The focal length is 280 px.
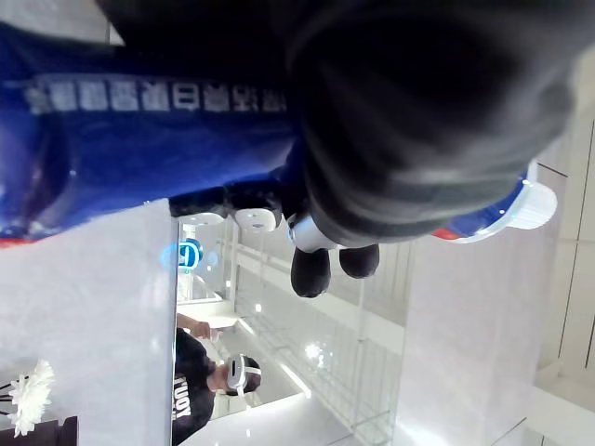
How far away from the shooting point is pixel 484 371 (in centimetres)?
93.4

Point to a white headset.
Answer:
[237,373]

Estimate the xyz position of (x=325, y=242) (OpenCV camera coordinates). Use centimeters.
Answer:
(0.8, 0.5, 11.9)

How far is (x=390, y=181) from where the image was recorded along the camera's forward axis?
63 millimetres

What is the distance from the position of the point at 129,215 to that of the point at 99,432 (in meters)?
0.321

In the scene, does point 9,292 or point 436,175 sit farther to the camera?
point 9,292

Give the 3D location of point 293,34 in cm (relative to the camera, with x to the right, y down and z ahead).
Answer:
(-0.3, -4.0, 5.7)

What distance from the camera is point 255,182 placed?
0.084 metres

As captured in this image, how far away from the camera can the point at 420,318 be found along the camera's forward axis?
861mm

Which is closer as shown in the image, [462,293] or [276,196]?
[276,196]

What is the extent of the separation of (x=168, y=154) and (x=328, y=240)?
0.066 m

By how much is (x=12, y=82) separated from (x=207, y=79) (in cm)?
3.3

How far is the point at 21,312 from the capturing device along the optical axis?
0.340 m

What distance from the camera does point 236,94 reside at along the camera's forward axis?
6.3cm

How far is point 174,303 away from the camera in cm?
44.0

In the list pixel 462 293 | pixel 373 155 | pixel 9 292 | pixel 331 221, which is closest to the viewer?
pixel 373 155

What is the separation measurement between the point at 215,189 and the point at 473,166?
7.3cm

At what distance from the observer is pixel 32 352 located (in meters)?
0.350
